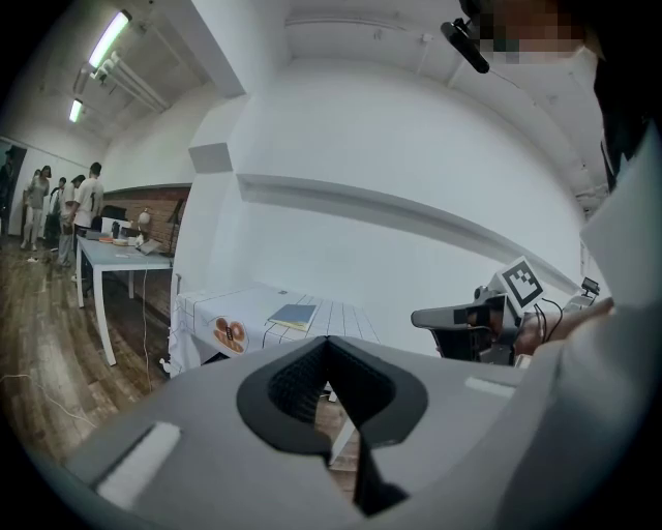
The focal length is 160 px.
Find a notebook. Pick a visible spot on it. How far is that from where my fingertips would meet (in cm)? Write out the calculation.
Where the fingertips would meet: pixel (341, 334), depth ~ 11.0 cm
Notebook: pixel (297, 317), depth ~ 60.8 cm
Ahead = object depth - fingertip depth = 60.8 - 11.0 = 49.8 cm
Right of the fingertips ~ -14.4 cm
Down from the fingertips ~ 16.7 cm
Total distance = sqrt(ahead**2 + right**2 + down**2) = sqrt(49.8**2 + (-14.4)**2 + 16.7**2) = 54.5 cm
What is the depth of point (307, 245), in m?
1.04
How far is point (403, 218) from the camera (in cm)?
100.4
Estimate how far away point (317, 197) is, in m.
1.03
